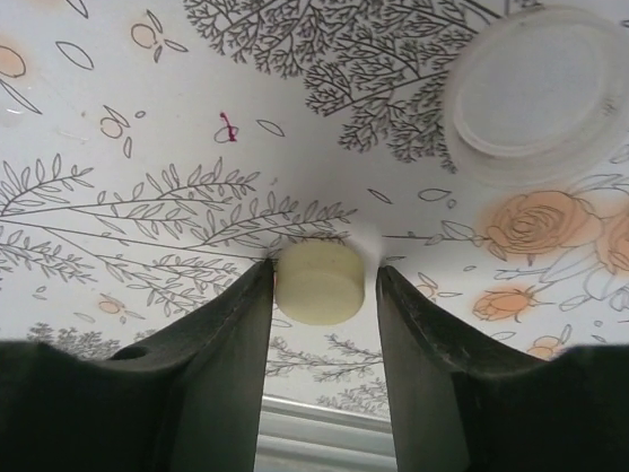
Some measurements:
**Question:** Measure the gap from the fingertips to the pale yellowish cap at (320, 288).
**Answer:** 1.1cm

